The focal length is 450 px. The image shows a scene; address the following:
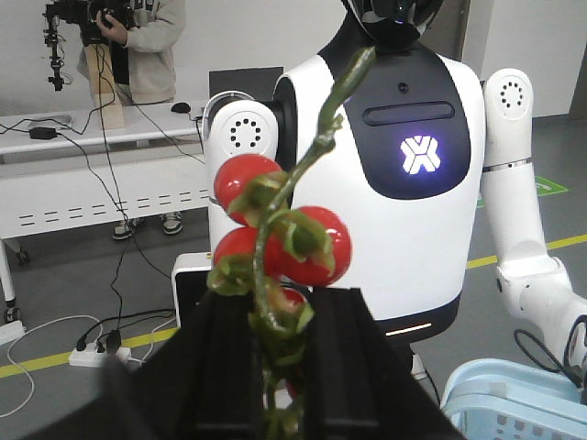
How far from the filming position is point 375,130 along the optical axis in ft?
1.97

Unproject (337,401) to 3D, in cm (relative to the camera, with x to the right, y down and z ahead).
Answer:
(1.0, 3.6, 8.2)

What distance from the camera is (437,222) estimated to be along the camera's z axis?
0.64m

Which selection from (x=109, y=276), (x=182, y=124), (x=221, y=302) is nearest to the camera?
(x=221, y=302)

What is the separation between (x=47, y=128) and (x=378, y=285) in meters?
1.67

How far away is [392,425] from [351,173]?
52.8 cm

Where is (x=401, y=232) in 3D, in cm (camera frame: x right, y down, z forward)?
(16.4, 4.5, 62.5)

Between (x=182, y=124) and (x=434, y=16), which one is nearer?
(x=434, y=16)

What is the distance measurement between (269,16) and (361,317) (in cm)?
346.4

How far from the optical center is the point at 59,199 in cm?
199.7

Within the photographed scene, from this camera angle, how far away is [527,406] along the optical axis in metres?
0.49

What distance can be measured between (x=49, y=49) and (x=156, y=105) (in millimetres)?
1180

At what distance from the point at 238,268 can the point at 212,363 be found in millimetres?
24

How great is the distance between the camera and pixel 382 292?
2.147ft

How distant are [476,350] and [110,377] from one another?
2.03 m

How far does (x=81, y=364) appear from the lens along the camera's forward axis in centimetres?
177.2

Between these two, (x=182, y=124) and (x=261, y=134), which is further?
(x=182, y=124)

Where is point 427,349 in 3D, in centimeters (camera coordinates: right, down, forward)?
(59.8, 61.6, 187.0)

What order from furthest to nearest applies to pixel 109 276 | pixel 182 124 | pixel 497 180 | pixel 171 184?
1. pixel 109 276
2. pixel 171 184
3. pixel 182 124
4. pixel 497 180

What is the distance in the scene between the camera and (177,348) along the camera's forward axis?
94mm

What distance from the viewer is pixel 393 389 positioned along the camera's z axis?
0.08 meters

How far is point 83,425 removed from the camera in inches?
2.64

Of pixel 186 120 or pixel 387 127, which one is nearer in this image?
pixel 387 127
